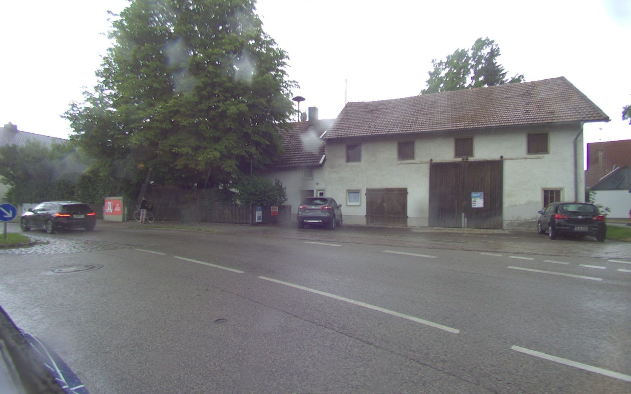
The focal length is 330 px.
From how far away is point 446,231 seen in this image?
52.8 ft

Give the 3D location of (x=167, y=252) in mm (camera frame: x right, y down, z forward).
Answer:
(-4063, 1562, 9307)

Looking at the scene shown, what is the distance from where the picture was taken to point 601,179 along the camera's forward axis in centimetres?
3786

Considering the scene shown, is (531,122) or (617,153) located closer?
(531,122)

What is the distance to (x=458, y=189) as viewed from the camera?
17.8 m

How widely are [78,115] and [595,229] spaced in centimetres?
2271

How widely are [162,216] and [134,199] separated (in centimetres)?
314

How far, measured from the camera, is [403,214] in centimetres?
1896

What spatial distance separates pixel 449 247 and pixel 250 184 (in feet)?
35.0

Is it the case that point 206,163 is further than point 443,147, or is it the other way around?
point 443,147

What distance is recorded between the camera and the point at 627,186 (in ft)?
103

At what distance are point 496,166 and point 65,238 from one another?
2017 cm

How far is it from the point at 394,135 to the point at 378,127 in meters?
1.32

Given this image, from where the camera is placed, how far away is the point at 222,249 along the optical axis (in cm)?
988

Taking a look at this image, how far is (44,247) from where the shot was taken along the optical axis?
10.5 meters

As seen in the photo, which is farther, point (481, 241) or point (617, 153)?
point (617, 153)

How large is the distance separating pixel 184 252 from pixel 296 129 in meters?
18.4

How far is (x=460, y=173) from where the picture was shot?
1781 cm

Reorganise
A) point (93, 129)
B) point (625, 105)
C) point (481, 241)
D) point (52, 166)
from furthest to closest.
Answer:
point (625, 105) → point (52, 166) → point (93, 129) → point (481, 241)

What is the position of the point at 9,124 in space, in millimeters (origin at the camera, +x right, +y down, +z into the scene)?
(-38227, -8851, 41635)

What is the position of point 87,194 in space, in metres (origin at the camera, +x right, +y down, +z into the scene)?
(-15.69, -0.11, 23.02)

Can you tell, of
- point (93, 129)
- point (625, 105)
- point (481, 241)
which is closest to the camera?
point (481, 241)

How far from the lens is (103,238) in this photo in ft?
42.2
